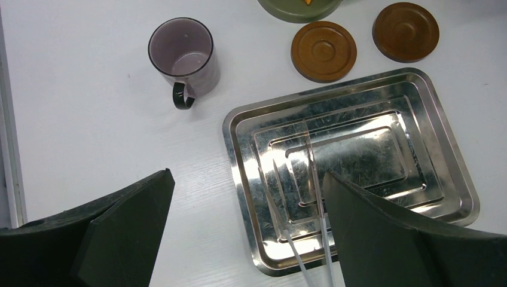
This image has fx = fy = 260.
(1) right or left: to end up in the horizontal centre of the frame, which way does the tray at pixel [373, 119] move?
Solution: Left
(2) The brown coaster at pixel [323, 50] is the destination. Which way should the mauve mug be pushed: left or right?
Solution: Right
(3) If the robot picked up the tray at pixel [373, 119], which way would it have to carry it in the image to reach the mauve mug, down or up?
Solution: Up
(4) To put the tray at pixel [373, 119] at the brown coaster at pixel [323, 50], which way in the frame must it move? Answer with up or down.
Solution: Up
